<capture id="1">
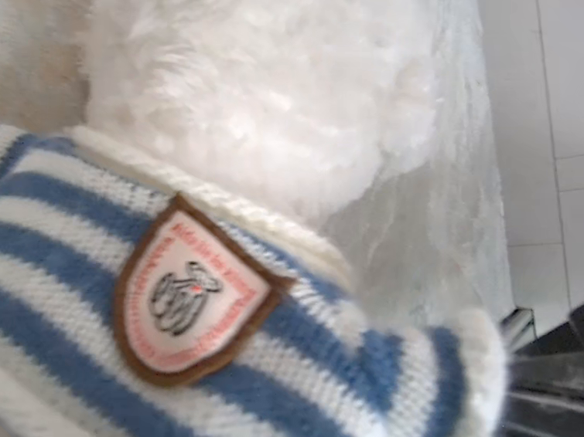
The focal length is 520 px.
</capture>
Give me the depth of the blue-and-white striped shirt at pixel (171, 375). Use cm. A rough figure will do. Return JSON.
{"result_cm": 10}

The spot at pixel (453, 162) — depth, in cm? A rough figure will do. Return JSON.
{"result_cm": 59}

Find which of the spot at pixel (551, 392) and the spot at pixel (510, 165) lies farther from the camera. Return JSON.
{"result": "spot at pixel (510, 165)"}

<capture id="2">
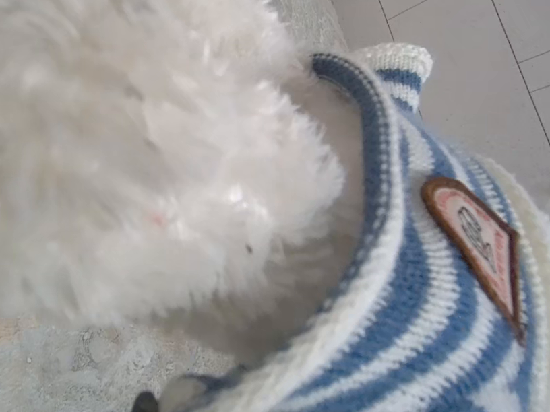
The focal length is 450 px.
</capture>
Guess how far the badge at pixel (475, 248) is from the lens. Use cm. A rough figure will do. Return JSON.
{"result_cm": 11}

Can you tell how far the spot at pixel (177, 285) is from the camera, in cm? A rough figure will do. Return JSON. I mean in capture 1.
{"result_cm": 11}

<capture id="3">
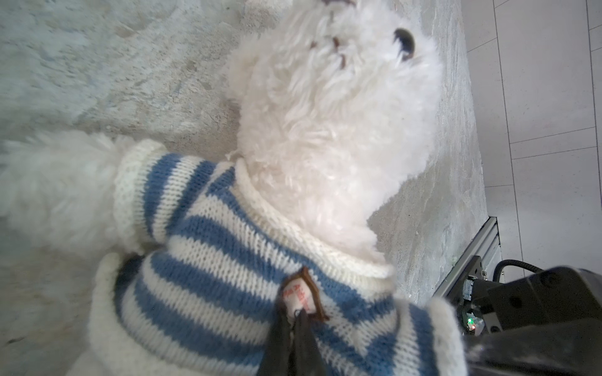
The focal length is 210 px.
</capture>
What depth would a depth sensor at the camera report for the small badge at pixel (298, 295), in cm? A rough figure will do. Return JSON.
{"result_cm": 8}

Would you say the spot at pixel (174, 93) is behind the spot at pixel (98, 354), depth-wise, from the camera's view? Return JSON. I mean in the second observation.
{"result": false}

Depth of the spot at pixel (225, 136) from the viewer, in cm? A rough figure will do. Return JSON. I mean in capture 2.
{"result_cm": 8}

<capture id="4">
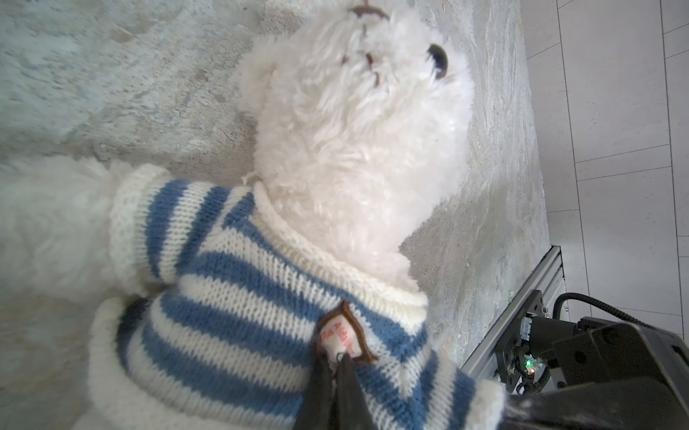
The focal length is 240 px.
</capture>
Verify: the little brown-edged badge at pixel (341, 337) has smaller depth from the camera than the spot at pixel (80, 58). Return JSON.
{"result": true}

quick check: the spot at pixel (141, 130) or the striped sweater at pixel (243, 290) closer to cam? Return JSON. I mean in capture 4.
{"result": "striped sweater at pixel (243, 290)"}

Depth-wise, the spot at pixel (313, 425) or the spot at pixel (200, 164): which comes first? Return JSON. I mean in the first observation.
{"result": "spot at pixel (313, 425)"}

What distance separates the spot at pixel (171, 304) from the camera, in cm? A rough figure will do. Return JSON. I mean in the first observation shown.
{"result_cm": 11}

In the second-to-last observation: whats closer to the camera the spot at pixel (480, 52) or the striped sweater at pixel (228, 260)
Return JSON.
{"result": "striped sweater at pixel (228, 260)"}

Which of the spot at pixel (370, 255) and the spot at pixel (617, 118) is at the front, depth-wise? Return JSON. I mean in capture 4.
{"result": "spot at pixel (370, 255)"}

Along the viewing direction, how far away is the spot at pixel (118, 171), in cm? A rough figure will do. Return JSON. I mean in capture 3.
{"result_cm": 8}

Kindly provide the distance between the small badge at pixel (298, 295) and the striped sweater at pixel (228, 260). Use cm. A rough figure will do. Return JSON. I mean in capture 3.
{"result_cm": 3}

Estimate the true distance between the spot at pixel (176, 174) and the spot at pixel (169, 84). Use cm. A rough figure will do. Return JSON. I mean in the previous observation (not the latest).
{"result_cm": 7}

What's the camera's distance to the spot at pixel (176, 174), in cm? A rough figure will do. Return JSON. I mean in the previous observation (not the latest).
{"result_cm": 9}

